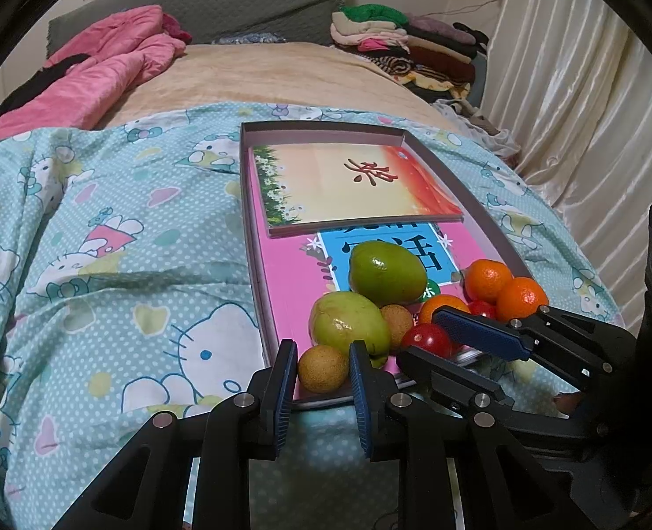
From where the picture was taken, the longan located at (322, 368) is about 117 millimeters away.
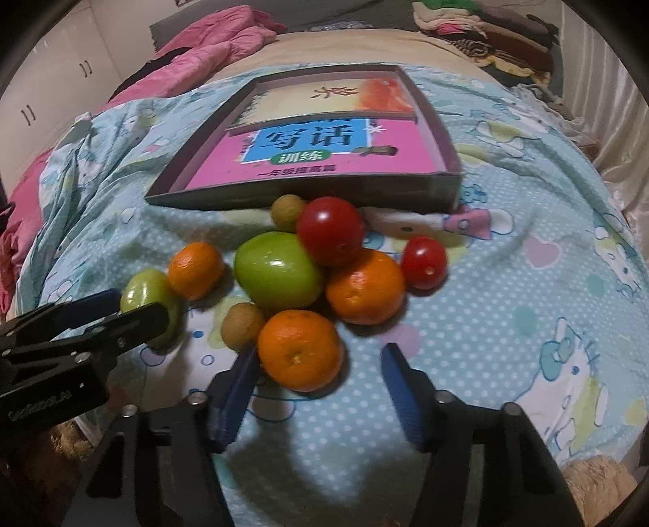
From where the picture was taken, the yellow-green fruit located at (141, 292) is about 123 millimeters away.
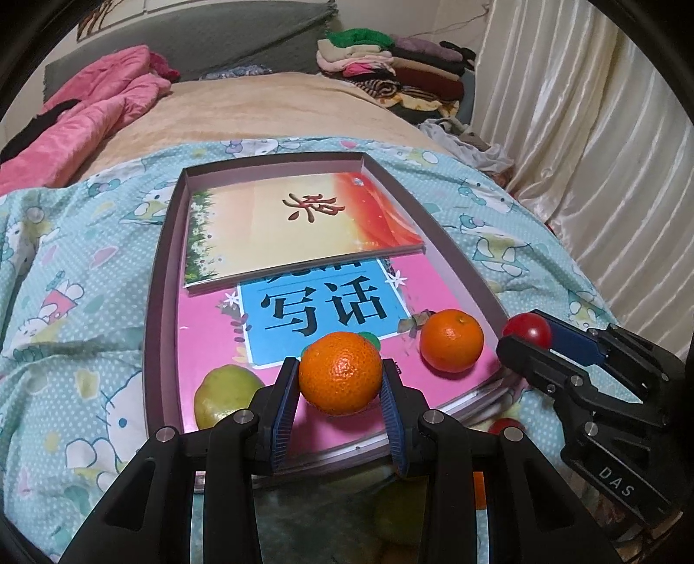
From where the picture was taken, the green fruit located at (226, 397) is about 102 millimeters away.
